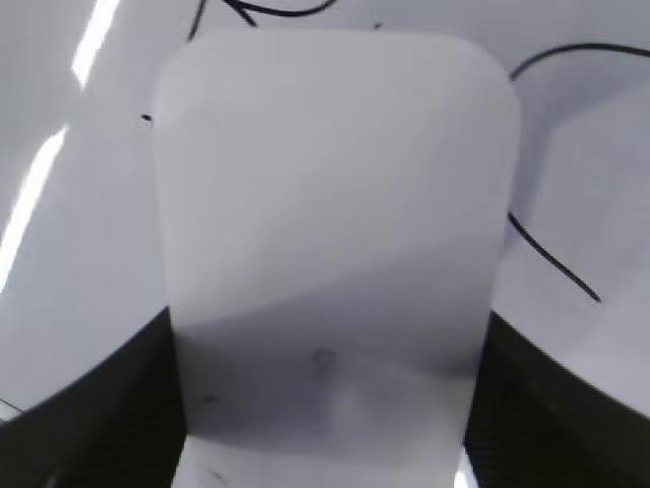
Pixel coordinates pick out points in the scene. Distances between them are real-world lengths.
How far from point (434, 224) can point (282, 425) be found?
5.5cm

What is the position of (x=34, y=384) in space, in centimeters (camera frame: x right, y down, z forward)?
(-15.2, 8.2, 26.0)

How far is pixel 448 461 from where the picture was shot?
0.354ft

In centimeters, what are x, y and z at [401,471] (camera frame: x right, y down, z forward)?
(1.6, 5.4, 11.0)

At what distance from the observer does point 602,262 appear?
189 mm

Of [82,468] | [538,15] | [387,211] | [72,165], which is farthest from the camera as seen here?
[72,165]

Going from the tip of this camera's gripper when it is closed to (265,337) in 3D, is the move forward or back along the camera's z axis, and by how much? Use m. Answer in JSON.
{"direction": "back", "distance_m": 0.024}

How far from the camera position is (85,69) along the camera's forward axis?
0.204 meters

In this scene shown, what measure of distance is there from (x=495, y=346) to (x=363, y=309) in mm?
26

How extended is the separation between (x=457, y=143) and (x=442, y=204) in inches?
0.42

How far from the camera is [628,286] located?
0.190 meters

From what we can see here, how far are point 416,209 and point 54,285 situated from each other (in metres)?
0.213

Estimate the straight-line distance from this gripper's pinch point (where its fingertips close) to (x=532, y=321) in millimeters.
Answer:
115

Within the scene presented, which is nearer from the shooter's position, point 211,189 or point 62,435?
point 62,435

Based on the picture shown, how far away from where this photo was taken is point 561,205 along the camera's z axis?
186 millimetres

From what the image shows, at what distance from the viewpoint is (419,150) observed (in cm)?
8.3

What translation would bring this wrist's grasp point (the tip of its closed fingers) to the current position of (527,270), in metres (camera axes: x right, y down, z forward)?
(0.079, -0.008, 0.073)

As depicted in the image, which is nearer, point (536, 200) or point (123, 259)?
point (536, 200)

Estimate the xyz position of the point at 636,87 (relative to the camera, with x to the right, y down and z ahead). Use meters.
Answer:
(0.105, -0.047, 0.171)

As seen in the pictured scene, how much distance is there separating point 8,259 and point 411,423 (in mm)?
218

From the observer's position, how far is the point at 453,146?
0.083 metres

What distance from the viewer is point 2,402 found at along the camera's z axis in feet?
0.868

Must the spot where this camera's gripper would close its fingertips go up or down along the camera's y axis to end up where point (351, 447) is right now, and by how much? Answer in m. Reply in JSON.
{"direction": "down", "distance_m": 0.022}

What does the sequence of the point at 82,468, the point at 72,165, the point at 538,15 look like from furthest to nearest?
the point at 72,165
the point at 538,15
the point at 82,468

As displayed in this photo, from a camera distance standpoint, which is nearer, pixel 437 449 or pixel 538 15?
pixel 437 449

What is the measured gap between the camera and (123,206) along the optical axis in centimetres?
22.1

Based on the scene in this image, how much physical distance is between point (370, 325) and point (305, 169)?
0.033 meters
